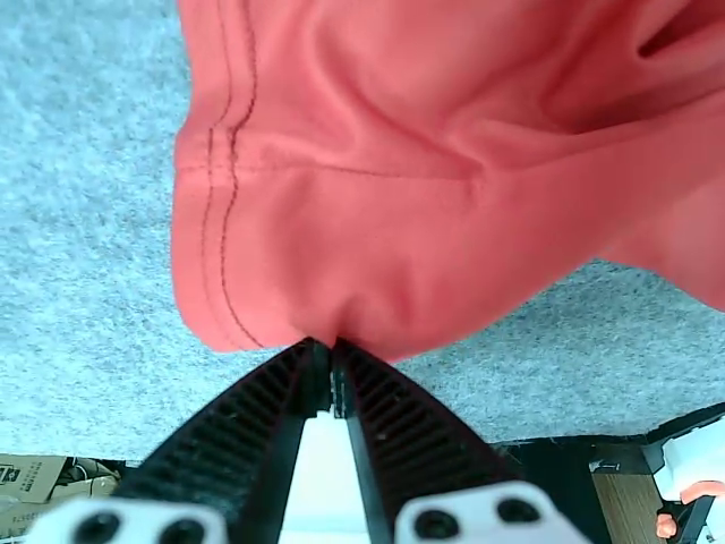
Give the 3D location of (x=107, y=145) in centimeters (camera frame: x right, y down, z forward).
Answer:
(-7.5, -3.7, 16.0)

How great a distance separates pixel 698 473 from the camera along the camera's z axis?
0.925 ft

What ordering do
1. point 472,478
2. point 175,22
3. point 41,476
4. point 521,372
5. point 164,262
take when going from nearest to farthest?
point 472,478 < point 175,22 < point 164,262 < point 521,372 < point 41,476

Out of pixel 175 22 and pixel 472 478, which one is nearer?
pixel 472 478

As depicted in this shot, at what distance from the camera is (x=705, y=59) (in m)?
0.126

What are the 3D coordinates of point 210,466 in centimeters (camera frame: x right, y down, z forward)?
(-2.3, 3.4, 8.7)

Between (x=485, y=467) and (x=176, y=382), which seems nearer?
(x=485, y=467)

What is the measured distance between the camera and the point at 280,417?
0.328 ft

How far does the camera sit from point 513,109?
138 mm

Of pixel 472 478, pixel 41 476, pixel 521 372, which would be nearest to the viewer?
pixel 472 478

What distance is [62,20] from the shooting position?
0.441 ft

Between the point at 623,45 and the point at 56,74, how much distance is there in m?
0.150

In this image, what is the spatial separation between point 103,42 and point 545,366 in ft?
0.708

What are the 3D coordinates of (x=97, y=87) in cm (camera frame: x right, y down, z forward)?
(-7.1, -5.1, 14.7)

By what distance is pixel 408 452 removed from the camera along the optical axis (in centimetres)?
9.0

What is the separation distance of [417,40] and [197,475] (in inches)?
4.12

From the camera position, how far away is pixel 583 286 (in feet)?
0.660

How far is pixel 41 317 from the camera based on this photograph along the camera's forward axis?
21.9cm

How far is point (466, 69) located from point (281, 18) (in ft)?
0.153

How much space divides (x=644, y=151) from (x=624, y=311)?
9.2 centimetres

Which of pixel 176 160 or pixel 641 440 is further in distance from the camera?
pixel 641 440

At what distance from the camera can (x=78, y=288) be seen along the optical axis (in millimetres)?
205

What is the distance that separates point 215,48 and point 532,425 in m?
0.243
